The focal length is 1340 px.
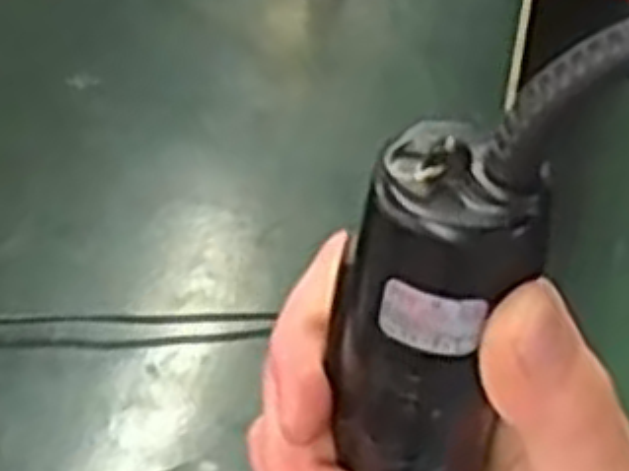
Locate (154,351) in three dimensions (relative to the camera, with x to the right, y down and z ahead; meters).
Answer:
(-0.065, 0.047, 0.547)

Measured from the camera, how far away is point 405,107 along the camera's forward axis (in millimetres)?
672

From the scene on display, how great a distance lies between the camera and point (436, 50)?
2.307 ft

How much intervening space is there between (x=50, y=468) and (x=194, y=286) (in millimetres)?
98

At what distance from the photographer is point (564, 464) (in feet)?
0.957

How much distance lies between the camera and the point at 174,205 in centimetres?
61.0

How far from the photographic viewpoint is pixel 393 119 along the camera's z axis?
665 millimetres

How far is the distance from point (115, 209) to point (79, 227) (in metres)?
0.020

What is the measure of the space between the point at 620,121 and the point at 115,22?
3.554ft

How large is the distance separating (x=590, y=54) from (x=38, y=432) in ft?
1.096

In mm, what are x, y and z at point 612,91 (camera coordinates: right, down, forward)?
(362, -176, 1642)

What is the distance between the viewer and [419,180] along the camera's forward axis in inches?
10.91

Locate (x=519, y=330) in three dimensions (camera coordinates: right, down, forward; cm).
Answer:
(4.1, 1.9, 27.5)

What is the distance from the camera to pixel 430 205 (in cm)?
27.5

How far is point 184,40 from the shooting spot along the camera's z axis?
2.292 ft

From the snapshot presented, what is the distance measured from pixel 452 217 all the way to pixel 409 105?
0.407m

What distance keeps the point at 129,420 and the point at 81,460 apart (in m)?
0.024

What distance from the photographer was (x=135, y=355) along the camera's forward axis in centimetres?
54.7
